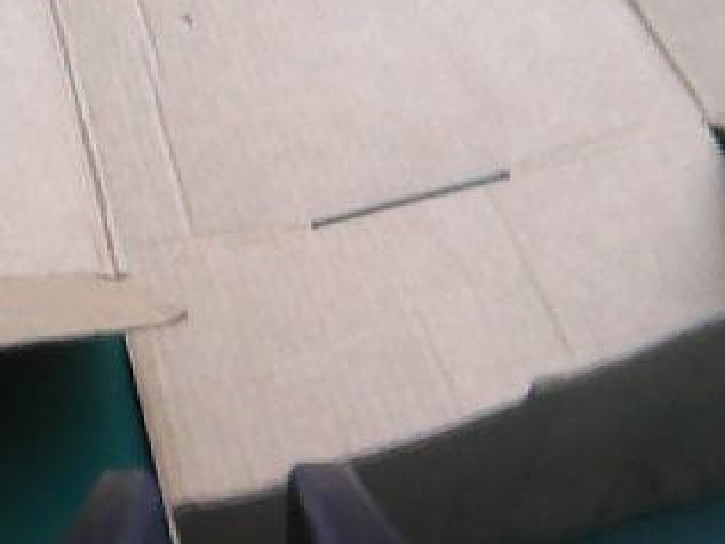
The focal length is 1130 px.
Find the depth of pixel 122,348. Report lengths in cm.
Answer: 30.1 centimeters
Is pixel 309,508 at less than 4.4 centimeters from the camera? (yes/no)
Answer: no
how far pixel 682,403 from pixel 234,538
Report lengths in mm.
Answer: 88 millimeters
